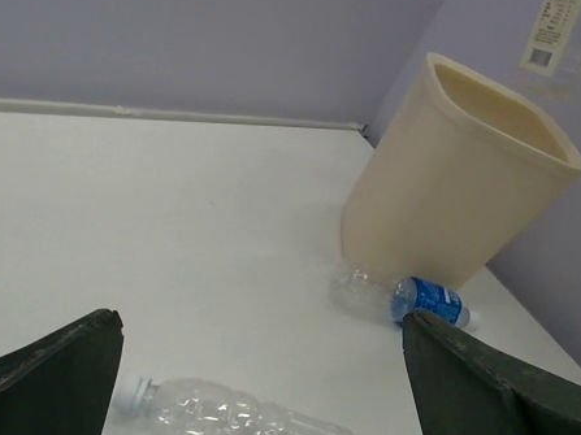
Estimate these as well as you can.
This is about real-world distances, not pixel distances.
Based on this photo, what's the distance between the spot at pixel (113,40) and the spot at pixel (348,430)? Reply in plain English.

The distance is about 59.9 centimetres.

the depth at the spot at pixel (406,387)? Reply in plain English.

58.4 centimetres or so.

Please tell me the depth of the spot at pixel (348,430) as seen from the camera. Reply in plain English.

The depth is 50.3 centimetres.

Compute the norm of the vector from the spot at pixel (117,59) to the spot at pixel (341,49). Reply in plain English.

Straight line: 40.5 centimetres.

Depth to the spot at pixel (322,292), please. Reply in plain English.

65.0 centimetres or so.

